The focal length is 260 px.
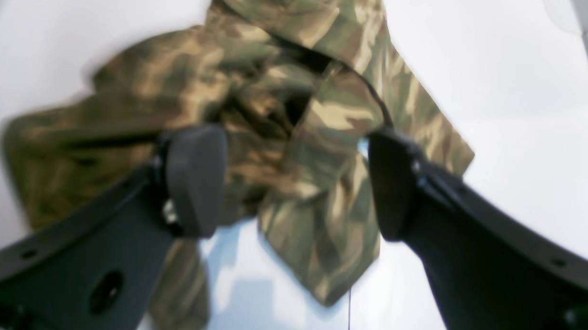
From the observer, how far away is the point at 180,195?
3.13 inches

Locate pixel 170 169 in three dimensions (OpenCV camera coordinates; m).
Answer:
(-0.036, 0.001, 0.077)

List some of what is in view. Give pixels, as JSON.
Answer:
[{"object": "t-shirt", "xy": [284, 67]}]

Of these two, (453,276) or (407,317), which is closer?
(453,276)

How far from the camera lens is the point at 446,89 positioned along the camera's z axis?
11.50 inches

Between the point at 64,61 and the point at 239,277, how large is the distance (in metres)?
0.280

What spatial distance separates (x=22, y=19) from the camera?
0.885 ft

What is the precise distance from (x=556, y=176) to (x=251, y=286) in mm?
344

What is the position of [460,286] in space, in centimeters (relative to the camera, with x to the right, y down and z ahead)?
(4.0, 2.9, 6.2)

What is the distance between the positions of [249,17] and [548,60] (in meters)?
0.349

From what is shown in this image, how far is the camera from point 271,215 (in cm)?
23.1

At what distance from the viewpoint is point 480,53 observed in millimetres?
303

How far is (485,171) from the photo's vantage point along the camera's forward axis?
0.279 m

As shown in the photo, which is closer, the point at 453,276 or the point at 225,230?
the point at 453,276

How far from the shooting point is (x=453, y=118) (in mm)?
287

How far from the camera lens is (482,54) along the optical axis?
0.303 meters

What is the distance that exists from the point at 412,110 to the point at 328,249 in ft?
0.555
